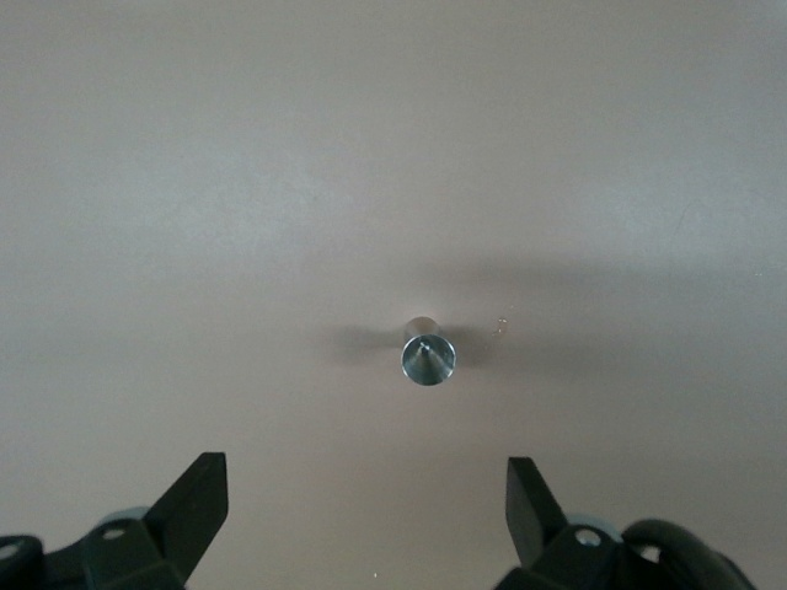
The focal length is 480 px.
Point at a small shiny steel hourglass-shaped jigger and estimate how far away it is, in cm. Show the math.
Location: (427, 353)
Endpoints: (402, 351), (455, 351)
Size in pixels = 455 - 402 = 53 px
Actual size ≈ 4.7 cm
Distance = focal length × actual size / size in pixels = 480 × 4.7 / 53 = 42.6 cm
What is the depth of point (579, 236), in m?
0.528
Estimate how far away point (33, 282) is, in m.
0.531
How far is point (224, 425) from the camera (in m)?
0.553
